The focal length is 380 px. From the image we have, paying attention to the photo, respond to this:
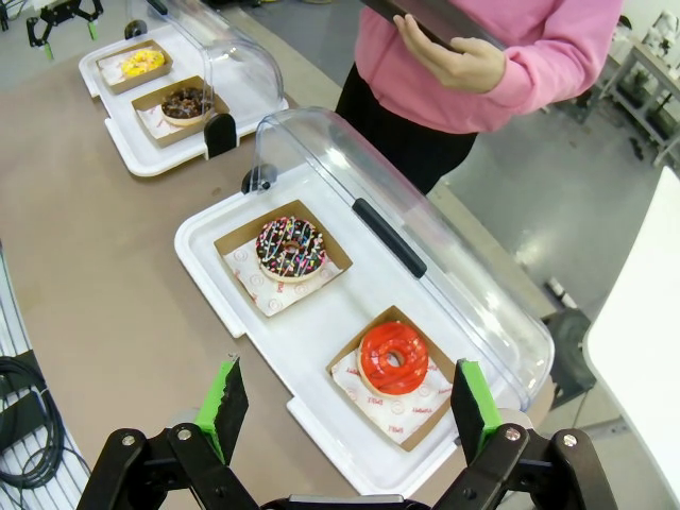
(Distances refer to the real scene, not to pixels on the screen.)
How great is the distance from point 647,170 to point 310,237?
417.1 centimetres

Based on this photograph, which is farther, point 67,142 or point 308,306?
point 67,142

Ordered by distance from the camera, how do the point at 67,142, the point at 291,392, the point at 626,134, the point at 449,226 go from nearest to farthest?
the point at 449,226, the point at 291,392, the point at 67,142, the point at 626,134

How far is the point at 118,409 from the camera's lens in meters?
0.389

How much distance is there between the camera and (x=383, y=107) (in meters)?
0.784

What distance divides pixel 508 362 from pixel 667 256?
92.7 cm

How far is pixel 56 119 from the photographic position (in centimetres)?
56.9

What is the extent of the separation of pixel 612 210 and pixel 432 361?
280.6 centimetres

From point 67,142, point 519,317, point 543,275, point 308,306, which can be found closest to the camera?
point 519,317

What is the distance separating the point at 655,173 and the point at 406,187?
4.308m

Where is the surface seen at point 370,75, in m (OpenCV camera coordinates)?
(0.060, -0.381, 0.722)

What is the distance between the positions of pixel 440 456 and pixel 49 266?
0.597 meters

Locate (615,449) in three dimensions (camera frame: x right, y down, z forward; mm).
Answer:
(1419, 968, 1446)

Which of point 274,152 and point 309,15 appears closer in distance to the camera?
point 274,152

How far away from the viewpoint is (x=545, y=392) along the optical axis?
0.524 m

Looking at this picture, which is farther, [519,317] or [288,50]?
[288,50]

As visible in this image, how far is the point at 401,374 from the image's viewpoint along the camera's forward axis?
0.456 metres

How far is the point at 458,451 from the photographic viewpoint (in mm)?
451

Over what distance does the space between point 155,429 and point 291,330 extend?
21.4 centimetres

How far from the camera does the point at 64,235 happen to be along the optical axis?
474 millimetres

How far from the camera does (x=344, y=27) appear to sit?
2.606 m

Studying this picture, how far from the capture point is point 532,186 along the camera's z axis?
2.262 meters

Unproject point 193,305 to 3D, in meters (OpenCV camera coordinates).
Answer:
(-0.192, 0.056, 0.476)
